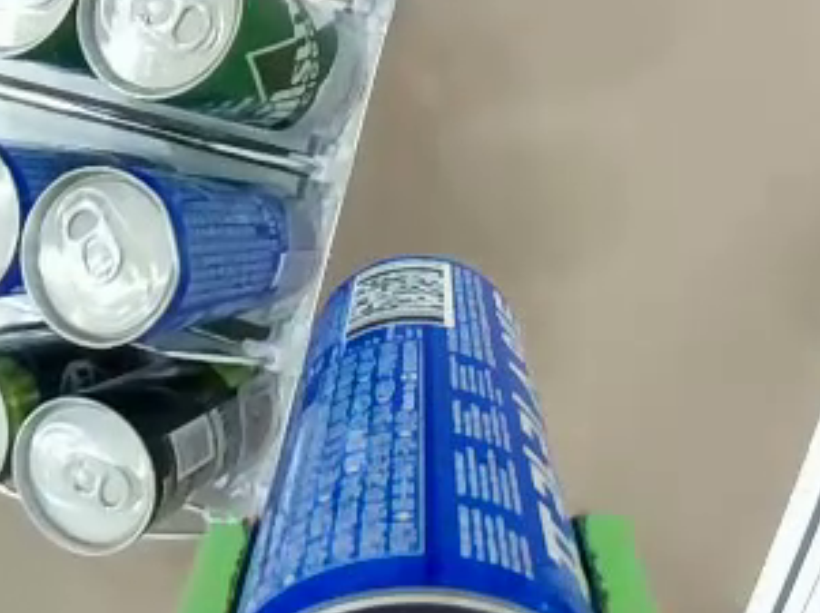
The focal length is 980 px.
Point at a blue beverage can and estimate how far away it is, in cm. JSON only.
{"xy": [140, 252], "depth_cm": 27.0}
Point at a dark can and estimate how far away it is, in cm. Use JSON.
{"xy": [110, 459], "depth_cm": 29.3}
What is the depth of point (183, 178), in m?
0.303
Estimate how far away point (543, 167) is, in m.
0.390
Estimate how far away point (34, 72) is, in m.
0.423
